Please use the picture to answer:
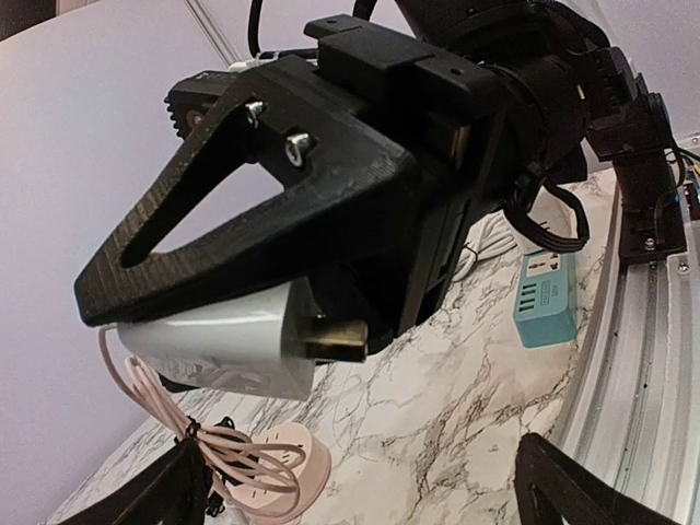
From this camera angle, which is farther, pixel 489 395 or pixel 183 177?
pixel 489 395

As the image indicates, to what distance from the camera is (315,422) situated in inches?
14.09

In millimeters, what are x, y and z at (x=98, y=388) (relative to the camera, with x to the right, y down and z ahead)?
(-524, 242, 600)

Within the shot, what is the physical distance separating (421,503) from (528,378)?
0.401ft

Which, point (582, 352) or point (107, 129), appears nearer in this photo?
point (582, 352)

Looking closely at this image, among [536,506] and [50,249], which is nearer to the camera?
[536,506]

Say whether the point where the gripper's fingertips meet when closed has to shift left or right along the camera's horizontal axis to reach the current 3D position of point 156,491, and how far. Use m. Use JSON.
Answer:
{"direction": "left", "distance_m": 0.047}

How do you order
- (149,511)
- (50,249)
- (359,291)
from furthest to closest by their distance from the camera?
(50,249)
(359,291)
(149,511)

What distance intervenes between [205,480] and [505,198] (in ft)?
0.438

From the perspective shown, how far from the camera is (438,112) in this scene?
75 millimetres

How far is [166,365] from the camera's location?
80 millimetres

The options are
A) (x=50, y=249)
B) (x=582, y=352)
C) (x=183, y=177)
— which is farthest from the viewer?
(x=50, y=249)

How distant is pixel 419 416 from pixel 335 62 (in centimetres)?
27.6

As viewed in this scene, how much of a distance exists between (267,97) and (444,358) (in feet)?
0.994

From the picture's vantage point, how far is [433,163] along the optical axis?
3.21 inches

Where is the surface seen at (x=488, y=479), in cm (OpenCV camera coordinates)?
(8.4, 13.4, 20.1)

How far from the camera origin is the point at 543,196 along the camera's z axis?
30.4 cm

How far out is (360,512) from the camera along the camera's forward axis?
230 millimetres

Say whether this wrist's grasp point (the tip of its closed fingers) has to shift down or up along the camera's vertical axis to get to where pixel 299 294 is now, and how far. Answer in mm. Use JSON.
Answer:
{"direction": "up", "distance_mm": 48}

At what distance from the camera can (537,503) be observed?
0.252 feet

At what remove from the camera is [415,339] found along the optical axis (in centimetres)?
39.3

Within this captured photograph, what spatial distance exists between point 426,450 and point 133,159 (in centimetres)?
80.4

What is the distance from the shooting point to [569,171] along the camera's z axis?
0.505 feet

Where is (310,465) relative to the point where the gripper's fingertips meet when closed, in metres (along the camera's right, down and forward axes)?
(-0.039, 0.105, 0.177)

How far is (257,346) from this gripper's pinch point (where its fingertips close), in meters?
0.047

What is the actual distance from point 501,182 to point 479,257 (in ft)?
1.174

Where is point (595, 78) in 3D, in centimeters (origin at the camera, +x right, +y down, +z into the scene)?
(11.8, -9.4, 13.9)
